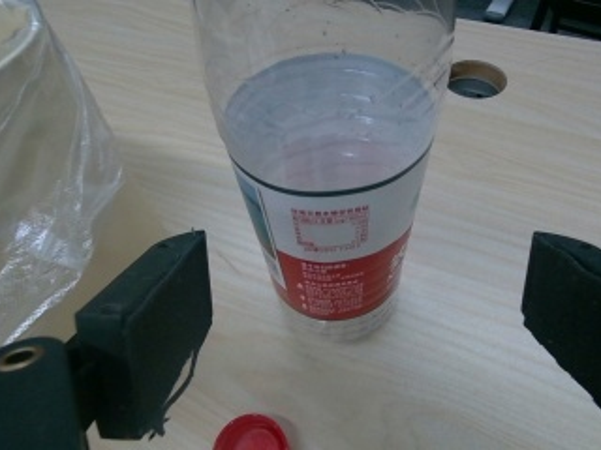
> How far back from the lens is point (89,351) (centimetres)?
6.7 cm
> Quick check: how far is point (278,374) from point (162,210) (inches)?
5.4 in
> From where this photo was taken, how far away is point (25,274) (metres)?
0.139 m
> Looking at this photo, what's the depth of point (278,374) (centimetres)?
20.5 cm
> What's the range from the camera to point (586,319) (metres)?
0.073 m
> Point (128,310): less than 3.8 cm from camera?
no
